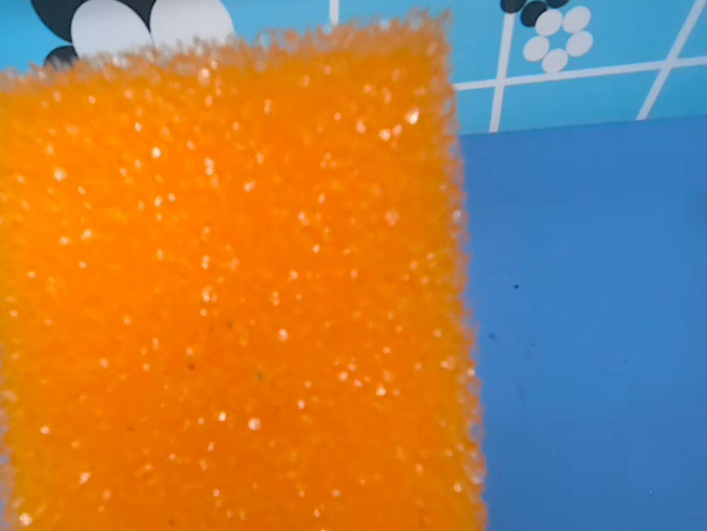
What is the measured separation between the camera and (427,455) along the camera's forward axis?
0.082 m

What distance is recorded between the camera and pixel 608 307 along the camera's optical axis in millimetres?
220

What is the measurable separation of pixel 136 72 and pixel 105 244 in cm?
2.4

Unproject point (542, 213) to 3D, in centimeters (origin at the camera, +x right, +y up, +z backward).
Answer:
(6.9, 1.7, -24.9)

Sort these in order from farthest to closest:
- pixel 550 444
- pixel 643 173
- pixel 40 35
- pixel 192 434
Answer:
pixel 40 35
pixel 643 173
pixel 550 444
pixel 192 434

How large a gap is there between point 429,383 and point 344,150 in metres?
0.032

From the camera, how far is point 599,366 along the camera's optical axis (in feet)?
0.672

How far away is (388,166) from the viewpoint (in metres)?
0.087

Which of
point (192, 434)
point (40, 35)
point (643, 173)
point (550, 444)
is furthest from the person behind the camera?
point (40, 35)

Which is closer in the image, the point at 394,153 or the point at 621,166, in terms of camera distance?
the point at 394,153

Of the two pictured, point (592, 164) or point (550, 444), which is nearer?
point (550, 444)

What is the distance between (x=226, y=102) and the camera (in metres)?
0.086

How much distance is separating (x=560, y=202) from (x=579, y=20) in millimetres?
210

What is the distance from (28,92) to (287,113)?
0.125ft

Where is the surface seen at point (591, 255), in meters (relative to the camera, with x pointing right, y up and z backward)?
(0.082, 0.001, -0.235)

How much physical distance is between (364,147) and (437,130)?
10 millimetres

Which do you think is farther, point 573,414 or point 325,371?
point 573,414

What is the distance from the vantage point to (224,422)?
0.079 metres

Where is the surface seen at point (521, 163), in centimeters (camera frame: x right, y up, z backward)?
(6.5, 3.7, -26.8)

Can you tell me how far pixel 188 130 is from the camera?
8.5 cm

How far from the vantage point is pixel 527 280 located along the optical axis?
0.229m

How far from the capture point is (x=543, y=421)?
193 mm

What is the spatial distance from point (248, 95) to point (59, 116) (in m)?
0.028
